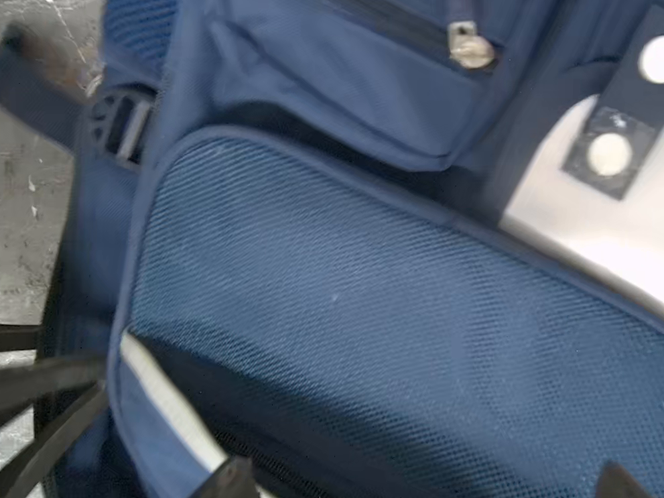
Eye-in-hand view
Between the point at (283,100) and the point at (20,47), what's closest to the camera?
=> point at (283,100)
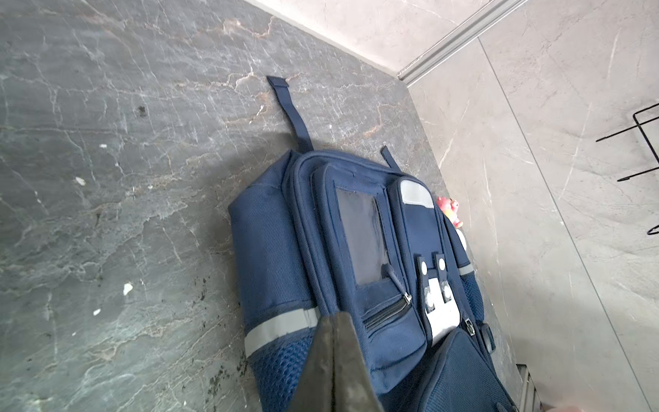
Between the point at (499,265) and the point at (197,119), what's closest to the camera?
=> point at (197,119)
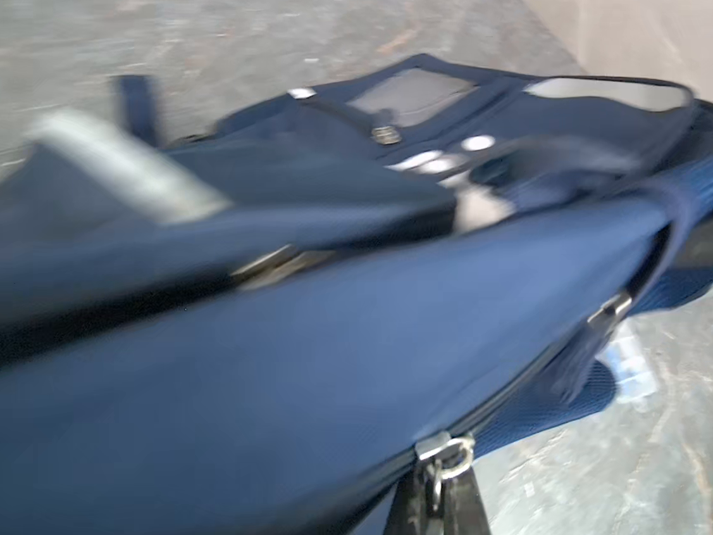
Between the point at (202,5) and the point at (22,90), what's closest to the camera?
=> point at (22,90)
